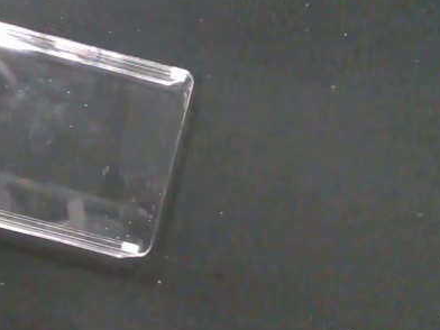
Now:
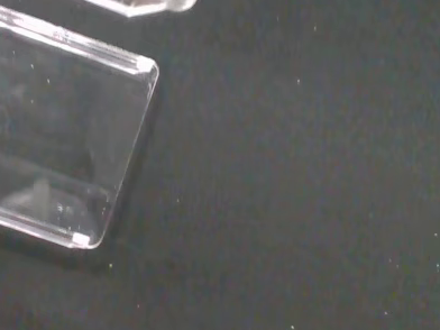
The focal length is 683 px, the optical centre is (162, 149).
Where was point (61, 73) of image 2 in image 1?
[97, 93]
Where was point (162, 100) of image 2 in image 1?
[198, 113]
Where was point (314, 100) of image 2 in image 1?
[351, 104]
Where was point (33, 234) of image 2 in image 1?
[82, 246]
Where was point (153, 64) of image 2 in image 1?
[187, 74]
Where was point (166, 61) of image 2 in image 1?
[199, 75]
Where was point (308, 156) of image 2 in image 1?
[350, 160]
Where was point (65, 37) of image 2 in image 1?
[99, 55]
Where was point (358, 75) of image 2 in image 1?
[393, 78]
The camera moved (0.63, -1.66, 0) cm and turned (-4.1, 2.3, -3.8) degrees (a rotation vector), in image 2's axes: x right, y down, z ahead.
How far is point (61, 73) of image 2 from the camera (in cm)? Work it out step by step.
In image 1: (97, 93)
Lens distortion: small
With the camera's turn undone = (97, 93) rotated by (4.1, -2.3, 3.8) degrees = (74, 38)
Shift in y = 38 - 73 = -35 px
Pixels from centre = 38 - 149 = -111 px
Depth = (focal length × move down - pixels from centre × move ahead) / shift = (683 × (-1.66) - (-111) × 0) / (-35) = (-1133.78 - 0) / (-35) = -1133.78 / (-35) = 32.4 cm
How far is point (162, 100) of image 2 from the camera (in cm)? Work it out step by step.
In image 1: (198, 113)
Lens distortion: small
With the camera's turn undone = (198, 113) rotated by (4.1, -2.3, 3.8) degrees = (175, 65)
Shift in y = 65 - 100 = -35 px
Pixels from centre = 65 - 149 = -84 px
Depth = (focal length × move down - pixels from centre × move ahead) / shift = (683 × (-1.66) - (-84) × 0) / (-35) = (-1133.78 - 0) / (-35) = -1133.78 / (-35) = 32.4 cm
